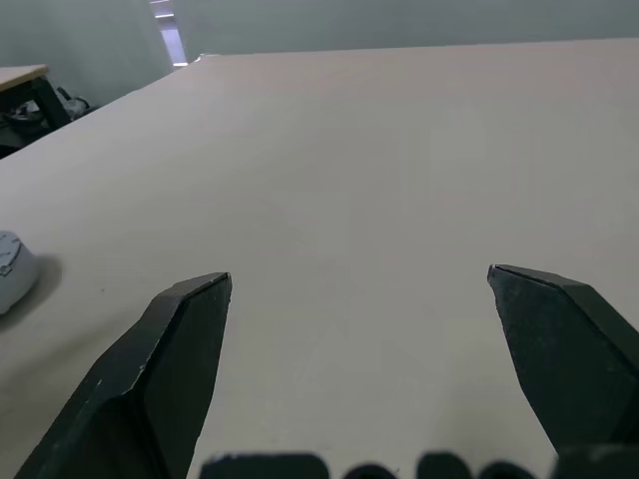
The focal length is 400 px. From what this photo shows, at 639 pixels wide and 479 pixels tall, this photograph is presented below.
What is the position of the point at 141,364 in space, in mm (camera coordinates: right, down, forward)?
(-27, 19, 61)

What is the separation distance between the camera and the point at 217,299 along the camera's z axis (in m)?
0.092

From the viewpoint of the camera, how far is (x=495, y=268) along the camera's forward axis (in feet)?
0.333

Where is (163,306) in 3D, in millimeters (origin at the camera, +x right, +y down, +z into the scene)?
(-28, 13, 74)

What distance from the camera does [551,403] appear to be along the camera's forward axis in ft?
0.256

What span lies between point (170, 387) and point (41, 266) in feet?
1.137

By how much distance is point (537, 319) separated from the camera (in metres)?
0.083

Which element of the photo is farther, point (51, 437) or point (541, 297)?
point (541, 297)

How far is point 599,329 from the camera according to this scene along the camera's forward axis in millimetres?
66

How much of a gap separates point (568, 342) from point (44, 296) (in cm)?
34.9

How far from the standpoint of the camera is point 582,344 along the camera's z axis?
0.070 m

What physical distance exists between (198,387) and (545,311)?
0.072 metres

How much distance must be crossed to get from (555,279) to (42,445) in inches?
3.67

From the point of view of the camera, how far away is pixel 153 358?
63 millimetres

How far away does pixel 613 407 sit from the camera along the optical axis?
0.064m

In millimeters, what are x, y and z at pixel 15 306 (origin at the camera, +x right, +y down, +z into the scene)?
(-231, 52, 301)

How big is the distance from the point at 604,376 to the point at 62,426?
0.084 metres

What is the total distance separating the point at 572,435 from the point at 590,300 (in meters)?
0.025

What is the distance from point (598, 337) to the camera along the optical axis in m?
0.066
